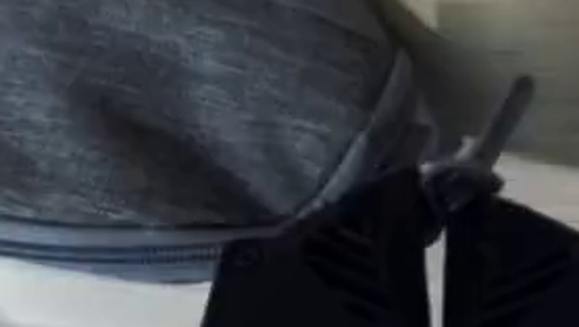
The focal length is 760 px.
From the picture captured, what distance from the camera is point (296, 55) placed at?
0.19 metres

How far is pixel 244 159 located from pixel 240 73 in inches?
0.85

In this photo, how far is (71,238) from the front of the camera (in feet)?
0.66

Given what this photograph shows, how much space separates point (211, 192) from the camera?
0.20m

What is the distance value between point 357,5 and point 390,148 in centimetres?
4.1

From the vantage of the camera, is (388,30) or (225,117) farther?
(388,30)

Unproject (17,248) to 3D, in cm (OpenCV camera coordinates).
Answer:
(-6.7, 2.1, 20.9)

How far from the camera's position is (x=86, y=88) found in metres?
0.21

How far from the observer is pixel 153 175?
19.7 centimetres

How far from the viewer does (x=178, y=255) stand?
7.82 inches

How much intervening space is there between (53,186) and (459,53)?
112 millimetres

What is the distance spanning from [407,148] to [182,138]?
0.06 metres

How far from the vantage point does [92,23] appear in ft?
0.69

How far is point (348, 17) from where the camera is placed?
19.9 cm

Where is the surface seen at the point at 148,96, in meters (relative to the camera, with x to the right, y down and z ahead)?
(-0.035, -0.017, 0.203)

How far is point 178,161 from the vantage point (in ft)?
0.65

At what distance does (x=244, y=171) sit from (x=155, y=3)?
0.05m

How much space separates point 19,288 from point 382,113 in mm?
296

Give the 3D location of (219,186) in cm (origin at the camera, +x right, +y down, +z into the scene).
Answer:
(-1.7, 0.6, 19.6)
